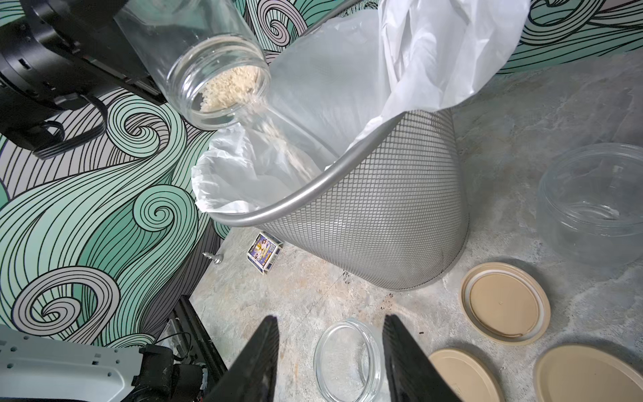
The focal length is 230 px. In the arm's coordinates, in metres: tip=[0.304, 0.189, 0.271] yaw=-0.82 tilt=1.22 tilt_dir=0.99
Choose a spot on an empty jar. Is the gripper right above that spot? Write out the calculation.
Empty jar: at (348, 358)
Where the gripper would land: (447, 373)
Offset right in the picture ≈ -0.134 m
Offset up in the picture ≈ 0.020 m
Picture right, in the arm's axes = (cos(yaw), sin(yaw)) = (cos(-0.82), sin(-0.82)) = (0.682, -0.731)
Picture up, in the arm's axes = (-sin(yaw), cos(yaw)) = (0.731, 0.682)
Move = offset right * picture right + offset up * picture up = -0.134 * (0.682, -0.731) + 0.020 * (0.731, 0.682) = (-0.077, 0.112) m
Target = tip + move = (0.304, 0.189) + (-0.077, 0.112) = (0.227, 0.301) m
Length of the move = sqrt((-0.077)^2 + 0.112^2) = 0.136 m
Lined up (within 0.02 m)? 0.136 >= 0.02, so no
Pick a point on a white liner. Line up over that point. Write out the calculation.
White liner: at (417, 52)
Where the gripper would land: (447, 373)
Offset right in the picture ≈ 0.070 m (measured parallel to the ground, though from here the point appears left of the landing spot)
Offset up in the picture ≈ 0.111 m
Picture right, in the arm's axes = (cos(yaw), sin(yaw)) = (cos(-0.82), sin(-0.82)) = (0.682, -0.731)
Picture up, in the arm's axes = (-sin(yaw), cos(yaw)) = (0.731, 0.682)
Move = offset right * picture right + offset up * picture up = 0.070 * (0.682, -0.731) + 0.111 * (0.731, 0.682) = (0.129, 0.025) m
Target = tip + move = (0.304, 0.189) + (0.129, 0.025) = (0.433, 0.214) m
Length of the move = sqrt(0.129^2 + 0.025^2) = 0.131 m
Lined up to begin with (within 0.02 m)? 0.131 >= 0.02, so no
